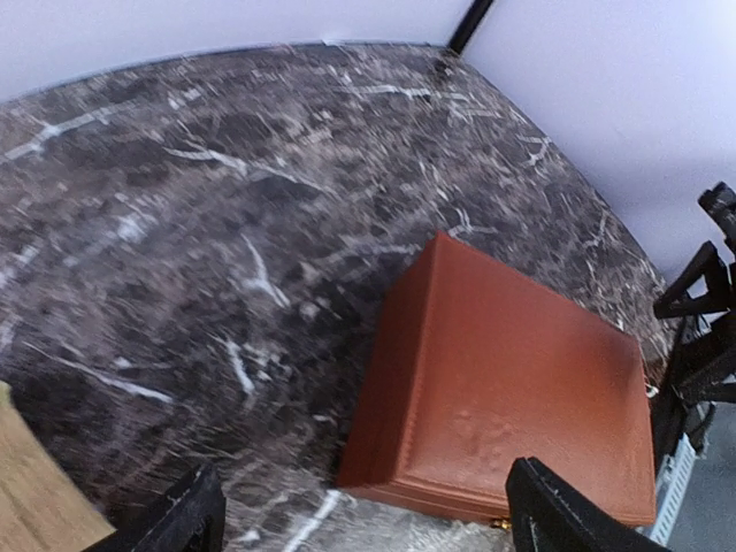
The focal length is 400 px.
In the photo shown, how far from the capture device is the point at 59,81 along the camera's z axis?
0.336m

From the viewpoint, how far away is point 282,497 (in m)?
0.222

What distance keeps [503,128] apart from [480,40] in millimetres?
327

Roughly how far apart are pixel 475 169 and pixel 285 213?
10.92 inches

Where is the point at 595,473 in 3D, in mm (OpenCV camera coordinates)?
(154, 127, 203)

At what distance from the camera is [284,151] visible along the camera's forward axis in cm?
38.1

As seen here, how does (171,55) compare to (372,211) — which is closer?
(372,211)

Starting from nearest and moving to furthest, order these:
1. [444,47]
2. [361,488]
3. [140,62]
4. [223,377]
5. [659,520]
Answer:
[361,488]
[223,377]
[659,520]
[140,62]
[444,47]

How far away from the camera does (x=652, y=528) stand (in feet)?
0.968

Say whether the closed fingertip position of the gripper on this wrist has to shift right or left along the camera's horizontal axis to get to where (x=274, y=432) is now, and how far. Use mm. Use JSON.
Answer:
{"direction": "left", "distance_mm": 58}

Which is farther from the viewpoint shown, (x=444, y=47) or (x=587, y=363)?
(x=444, y=47)

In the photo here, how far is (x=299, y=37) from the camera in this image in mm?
538

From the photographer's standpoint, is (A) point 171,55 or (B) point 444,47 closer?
(A) point 171,55

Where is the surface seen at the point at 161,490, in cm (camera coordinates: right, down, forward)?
(-12.0, 13.0, 19.7)

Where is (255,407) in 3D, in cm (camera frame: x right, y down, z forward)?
(-6.8, 8.7, 24.8)

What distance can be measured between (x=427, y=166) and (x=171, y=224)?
296 millimetres

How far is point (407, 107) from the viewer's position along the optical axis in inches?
20.23

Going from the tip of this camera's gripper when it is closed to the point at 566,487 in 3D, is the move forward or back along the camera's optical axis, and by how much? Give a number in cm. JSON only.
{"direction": "back", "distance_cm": 2.2}

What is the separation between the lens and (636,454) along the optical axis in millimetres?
224

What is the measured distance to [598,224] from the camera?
56.1 centimetres

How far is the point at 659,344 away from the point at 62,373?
2.297 ft

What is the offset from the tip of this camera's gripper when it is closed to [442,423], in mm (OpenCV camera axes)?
(41, 21, 99)

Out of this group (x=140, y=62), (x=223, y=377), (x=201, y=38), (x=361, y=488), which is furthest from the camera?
(x=201, y=38)

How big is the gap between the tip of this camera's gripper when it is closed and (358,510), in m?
0.174

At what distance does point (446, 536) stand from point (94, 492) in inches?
9.48

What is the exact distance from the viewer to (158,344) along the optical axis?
244mm

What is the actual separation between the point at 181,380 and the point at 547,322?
25.6cm
